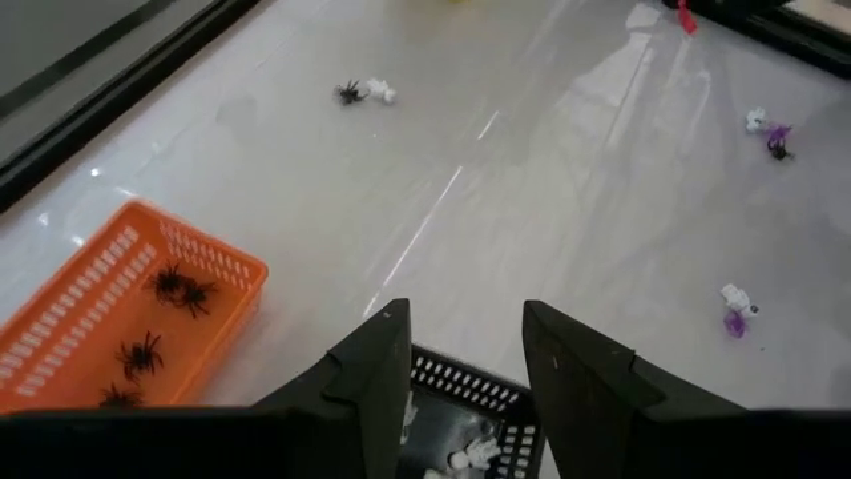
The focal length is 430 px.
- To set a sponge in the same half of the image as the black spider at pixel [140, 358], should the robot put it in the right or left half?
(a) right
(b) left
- b
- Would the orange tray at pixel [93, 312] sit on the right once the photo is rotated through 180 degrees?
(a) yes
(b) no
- a
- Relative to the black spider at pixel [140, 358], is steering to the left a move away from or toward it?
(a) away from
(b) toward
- b
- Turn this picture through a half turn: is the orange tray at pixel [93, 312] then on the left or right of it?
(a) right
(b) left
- a
